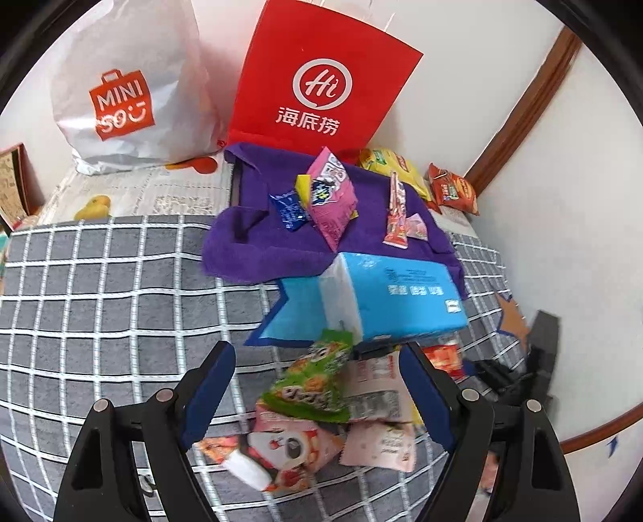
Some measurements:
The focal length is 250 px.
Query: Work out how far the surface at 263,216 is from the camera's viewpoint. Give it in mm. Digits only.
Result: 287
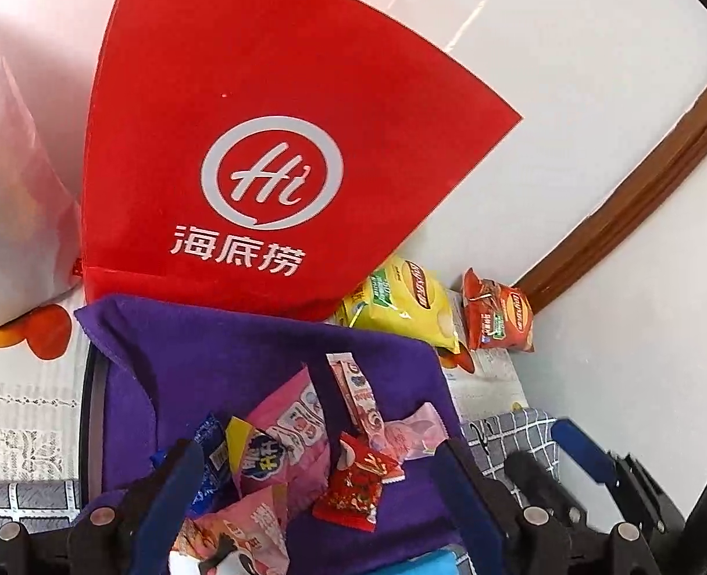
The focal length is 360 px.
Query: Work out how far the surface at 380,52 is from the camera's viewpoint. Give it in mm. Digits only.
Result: 153
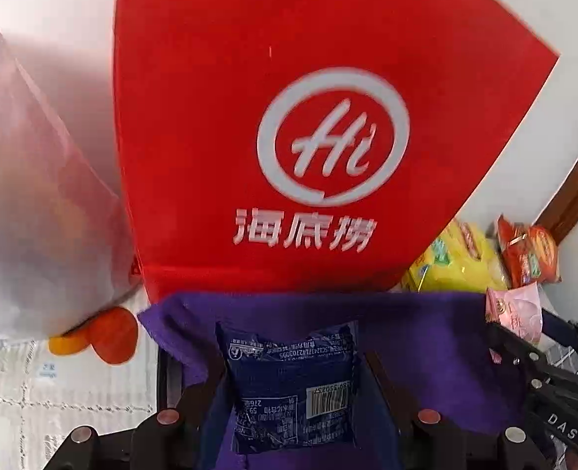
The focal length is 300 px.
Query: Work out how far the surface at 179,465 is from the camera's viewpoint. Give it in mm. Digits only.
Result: 54
